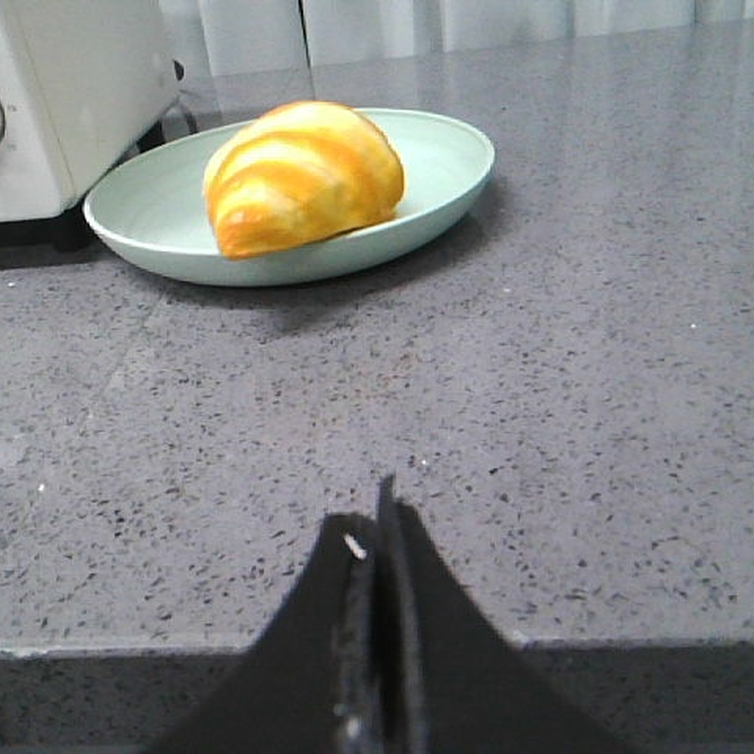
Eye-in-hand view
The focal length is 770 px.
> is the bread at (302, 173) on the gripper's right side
Nope
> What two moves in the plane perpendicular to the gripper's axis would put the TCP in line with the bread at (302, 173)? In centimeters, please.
2.5 centimeters to the left; 3.5 centimeters up
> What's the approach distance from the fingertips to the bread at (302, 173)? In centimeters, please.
18.9 centimeters
